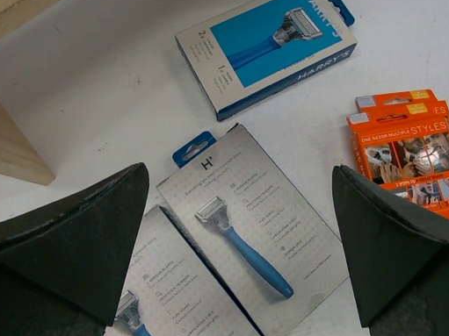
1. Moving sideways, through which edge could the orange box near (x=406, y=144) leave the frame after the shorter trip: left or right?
right
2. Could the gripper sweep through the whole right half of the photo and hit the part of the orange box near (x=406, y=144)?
yes
